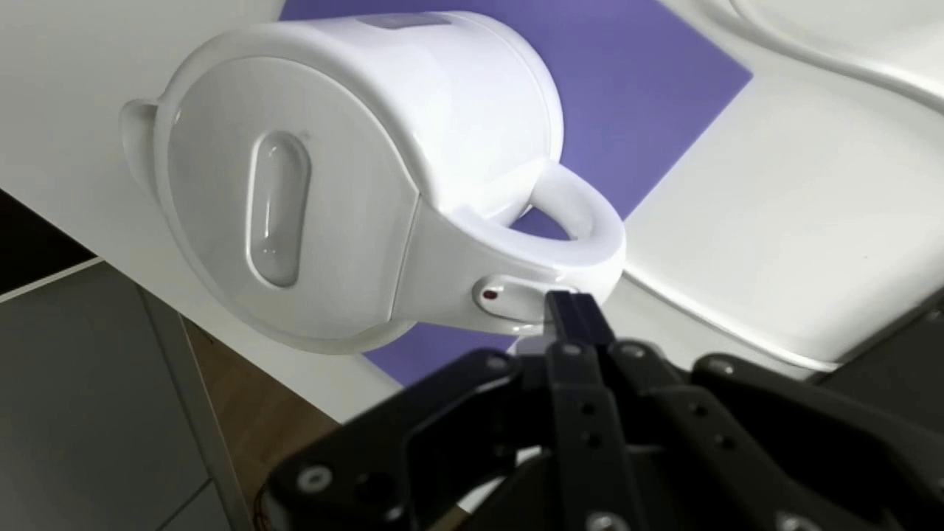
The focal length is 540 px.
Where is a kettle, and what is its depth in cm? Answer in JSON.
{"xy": [345, 141], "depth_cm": 17.2}
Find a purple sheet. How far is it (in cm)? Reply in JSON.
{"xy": [647, 80], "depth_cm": 30.0}
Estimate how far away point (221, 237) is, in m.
0.205
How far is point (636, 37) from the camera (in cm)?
29.4
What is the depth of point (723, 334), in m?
0.341
